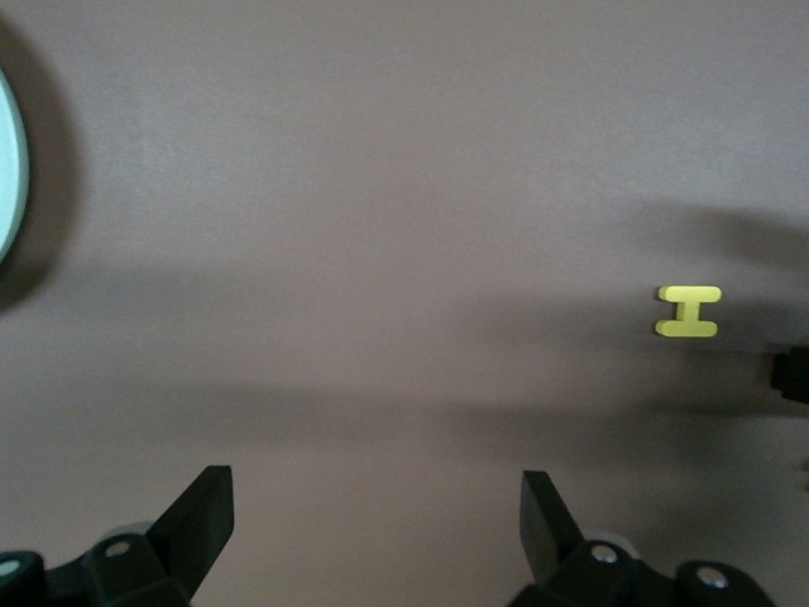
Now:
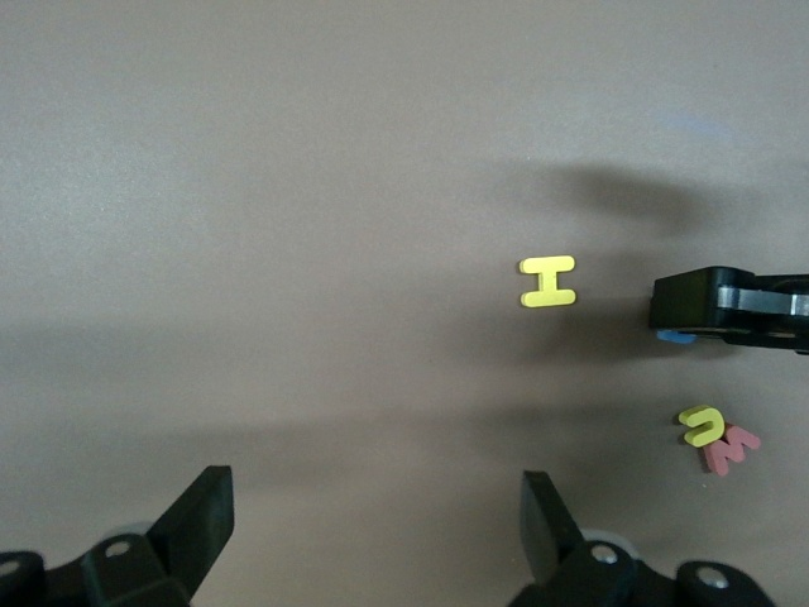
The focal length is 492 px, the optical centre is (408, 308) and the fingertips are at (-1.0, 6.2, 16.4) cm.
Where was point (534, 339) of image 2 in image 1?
[663, 368]
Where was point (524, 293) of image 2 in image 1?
[660, 320]
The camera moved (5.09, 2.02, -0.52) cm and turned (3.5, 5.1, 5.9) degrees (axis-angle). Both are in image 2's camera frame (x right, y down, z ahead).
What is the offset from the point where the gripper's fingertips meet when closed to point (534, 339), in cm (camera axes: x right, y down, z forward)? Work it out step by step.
Match in image 1: (663, 368)
Lens distortion: small
With the camera's turn undone = (663, 368) rotated by (-3.5, -5.1, -5.9) degrees = (618, 372)
Shift in x = 618 − 534 = 84 px
Pixels from centre = 618 − 408 = 210 px
Depth = (focal length × move right − pixels from centre × move ahead) / shift = (492 × 5.09 − 210 × (-0.52)) / 84 = (2504.28 − (-109.2)) / 84 = 2613.48 / 84 = 31.1 cm
Right of the camera = (x − centre x) × depth / focal length = (534 − 408) × 31.1 / 492 = 8.0 cm
Down from the camera = (y − centre y) × depth / focal length = (339 − 308) × 31.1 / 492 = 2.0 cm
From the fingertips = (right, down, depth) − fingertips = (8.0, 2.0, 31.1) − (-1.0, 6.2, 16.4) = (9.0, -4.2, 14.7) cm
Would the fingertips close on that exact spot? no
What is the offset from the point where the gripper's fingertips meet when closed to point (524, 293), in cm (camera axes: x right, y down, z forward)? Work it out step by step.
Match in image 1: (660, 320)
Lens distortion: small
With the camera's turn undone = (660, 320) rotated by (-3.5, -5.1, -5.9) degrees = (609, 326)
Shift in x = 609 − 524 = 85 px
Pixels from centre = 609 − 408 = 201 px
Depth = (focal length × move right − pixels from centre × move ahead) / shift = (492 × 5.09 − 201 × (-0.52)) / 85 = (2504.28 − (-104.52)) / 85 = 2608.8 / 85 = 30.7 cm
Right of the camera = (x − centre x) × depth / focal length = (524 − 408) × 30.7 / 492 = 7.2 cm
Down from the camera = (y − centre y) × depth / focal length = (293 − 308) × 30.7 / 492 = -0.9 cm
From the fingertips = (right, down, depth) − fingertips = (7.2, -0.9, 30.7) − (-1.0, 6.2, 16.4) = (8.2, -7.1, 14.3) cm
Would the fingertips close on that exact spot? no
